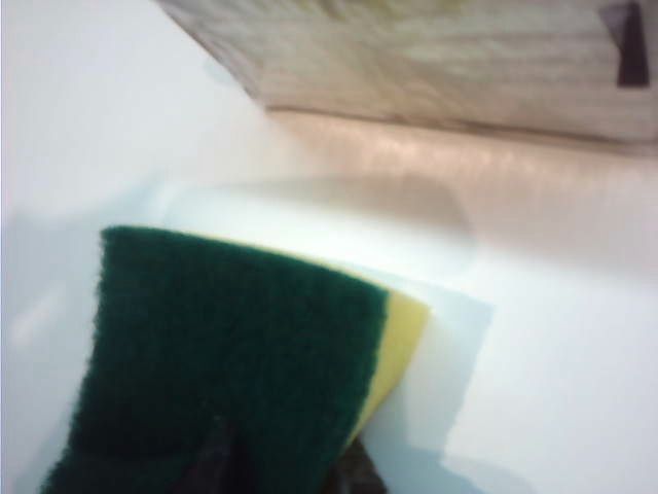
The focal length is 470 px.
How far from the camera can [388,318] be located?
81 mm

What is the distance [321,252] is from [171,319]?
0.038 metres

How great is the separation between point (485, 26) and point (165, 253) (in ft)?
0.243

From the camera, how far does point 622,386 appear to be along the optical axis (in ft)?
0.269

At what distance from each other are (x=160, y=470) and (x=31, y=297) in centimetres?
10.1

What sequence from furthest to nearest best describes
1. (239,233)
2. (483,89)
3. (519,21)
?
(239,233)
(483,89)
(519,21)

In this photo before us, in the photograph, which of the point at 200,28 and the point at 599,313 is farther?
the point at 200,28

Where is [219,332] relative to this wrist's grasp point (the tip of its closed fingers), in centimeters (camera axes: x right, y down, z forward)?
(-1.4, -2.0, -0.5)

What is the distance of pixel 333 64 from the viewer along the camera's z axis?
10.3 cm

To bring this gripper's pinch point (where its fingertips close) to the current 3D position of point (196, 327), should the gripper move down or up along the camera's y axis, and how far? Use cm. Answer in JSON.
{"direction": "up", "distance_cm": 2.1}

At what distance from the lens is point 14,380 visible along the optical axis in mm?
154

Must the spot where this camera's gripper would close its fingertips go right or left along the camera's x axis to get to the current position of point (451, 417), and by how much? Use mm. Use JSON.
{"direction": "right", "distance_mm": 32}

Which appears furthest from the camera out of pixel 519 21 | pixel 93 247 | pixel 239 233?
pixel 93 247

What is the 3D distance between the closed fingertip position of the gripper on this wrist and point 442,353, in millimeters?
34

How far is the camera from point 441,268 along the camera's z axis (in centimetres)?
10.0

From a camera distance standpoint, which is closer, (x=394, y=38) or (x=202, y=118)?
(x=394, y=38)

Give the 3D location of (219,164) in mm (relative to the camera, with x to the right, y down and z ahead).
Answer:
(-33, -23, 134)

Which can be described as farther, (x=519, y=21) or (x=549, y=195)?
(x=549, y=195)

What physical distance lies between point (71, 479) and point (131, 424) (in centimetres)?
1.8

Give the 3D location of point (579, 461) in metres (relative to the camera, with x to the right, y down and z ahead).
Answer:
(0.043, 0.038, 0.083)

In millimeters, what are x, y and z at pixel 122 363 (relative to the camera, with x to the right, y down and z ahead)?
(-44, 25, 99)

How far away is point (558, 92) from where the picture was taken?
0.279ft

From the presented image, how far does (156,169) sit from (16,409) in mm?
90

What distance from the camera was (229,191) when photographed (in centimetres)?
13.0

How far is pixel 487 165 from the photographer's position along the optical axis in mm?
100

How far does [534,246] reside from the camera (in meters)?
0.093
